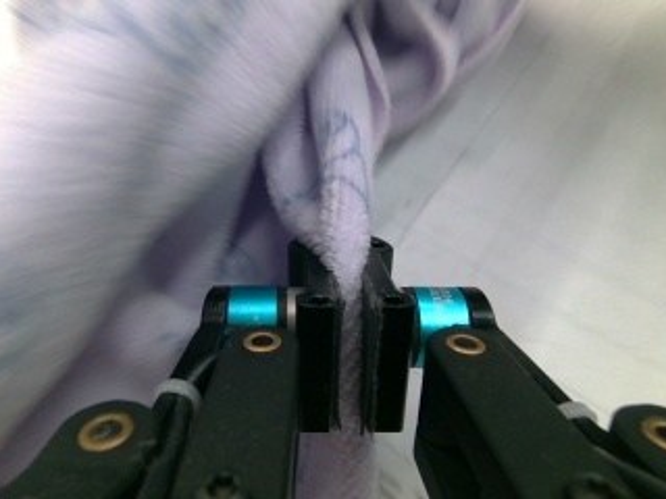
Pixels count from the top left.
Question: Estimate how far from the lens the surface at (x=475, y=246) is. Report lengths in inches. Round it. Leave out the unit.
Answer: 6

Question: Which is further into the scene, the surface at (x=517, y=287) or the surface at (x=429, y=371)?
Answer: surface at (x=517, y=287)

Question: How far is the surface at (x=475, y=246) to the surface at (x=138, y=352), in inches? Round it. Leave out the unit.
Answer: 4

